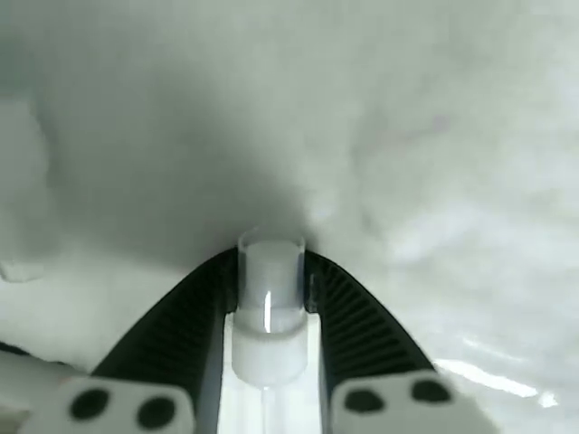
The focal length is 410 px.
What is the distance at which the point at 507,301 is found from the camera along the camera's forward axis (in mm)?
130

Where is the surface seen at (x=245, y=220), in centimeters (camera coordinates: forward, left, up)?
(12.5, 1.6, -0.1)

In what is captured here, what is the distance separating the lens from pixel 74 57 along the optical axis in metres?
0.10

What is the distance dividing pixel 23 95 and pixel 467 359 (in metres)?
0.16

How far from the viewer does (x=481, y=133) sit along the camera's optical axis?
0.10m

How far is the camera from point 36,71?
10.8cm

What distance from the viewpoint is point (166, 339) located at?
0.10 metres

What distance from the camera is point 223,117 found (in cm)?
11.0

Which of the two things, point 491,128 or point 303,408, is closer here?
point 491,128

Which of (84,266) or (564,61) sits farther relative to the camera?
(84,266)

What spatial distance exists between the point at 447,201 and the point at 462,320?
44 millimetres

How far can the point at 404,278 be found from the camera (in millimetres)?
128

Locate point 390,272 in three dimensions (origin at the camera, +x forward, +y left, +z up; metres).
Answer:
(0.128, -0.029, -0.017)

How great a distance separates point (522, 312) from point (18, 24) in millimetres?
165

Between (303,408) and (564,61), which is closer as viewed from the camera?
(564,61)

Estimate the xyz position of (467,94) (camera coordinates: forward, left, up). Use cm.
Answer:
(10.1, -4.1, 3.0)

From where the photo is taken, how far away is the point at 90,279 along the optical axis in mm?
141

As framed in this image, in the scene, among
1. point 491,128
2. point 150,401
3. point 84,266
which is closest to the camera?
point 150,401

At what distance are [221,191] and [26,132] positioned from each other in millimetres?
58

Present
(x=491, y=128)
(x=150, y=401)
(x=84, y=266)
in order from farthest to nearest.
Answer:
(x=84, y=266) > (x=491, y=128) > (x=150, y=401)

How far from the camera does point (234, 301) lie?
125mm

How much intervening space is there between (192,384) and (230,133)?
6.4 cm

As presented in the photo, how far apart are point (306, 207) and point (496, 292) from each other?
6.6cm
